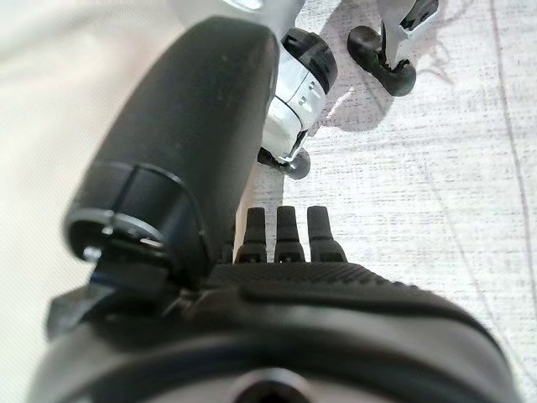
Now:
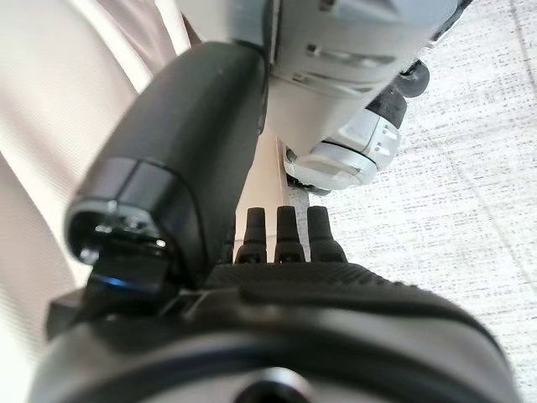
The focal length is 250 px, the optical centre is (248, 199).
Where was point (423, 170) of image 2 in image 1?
[396, 167]
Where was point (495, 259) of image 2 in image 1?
[455, 262]
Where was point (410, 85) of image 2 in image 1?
[396, 83]
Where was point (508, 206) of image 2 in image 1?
[476, 212]
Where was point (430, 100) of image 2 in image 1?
[413, 101]
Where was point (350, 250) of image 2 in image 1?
hidden
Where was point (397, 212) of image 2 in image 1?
[365, 204]
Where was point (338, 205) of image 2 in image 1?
[310, 189]
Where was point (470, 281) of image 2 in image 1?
[427, 281]
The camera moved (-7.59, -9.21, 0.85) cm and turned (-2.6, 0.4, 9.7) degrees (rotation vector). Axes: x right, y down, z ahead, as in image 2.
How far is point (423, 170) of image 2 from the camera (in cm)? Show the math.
In image 1: (396, 167)
Lens distortion: small
Corrected for the turn = (396, 167) rotated by (2.6, -0.4, -9.7) degrees = (387, 131)
Shift in y = 131 - 170 = -39 px
Pixels from centre = 131 - 199 = -68 px
Depth = (focal length * move down - pixels from centre * move ahead) / shift = (250 * (-9.21) - (-68) * 0.85) / (-39) = (-2302.5 - (-57.8)) / (-39) = -2244.7 / (-39) = 57.6 cm
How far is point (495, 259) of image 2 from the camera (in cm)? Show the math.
In image 1: (455, 262)
Lens distortion: small
Corrected for the turn = (455, 262) rotated by (2.6, -0.4, -9.7) degrees = (457, 215)
Shift in y = 215 - 259 = -44 px
Pixels from centre = 215 - 199 = 16 px
Depth = (focal length * move down - pixels from centre * move ahead) / shift = (250 * (-9.21) - 16 * 0.85) / (-44) = (-2302.5 - 13.6) / (-44) = -2316.1 / (-44) = 52.6 cm
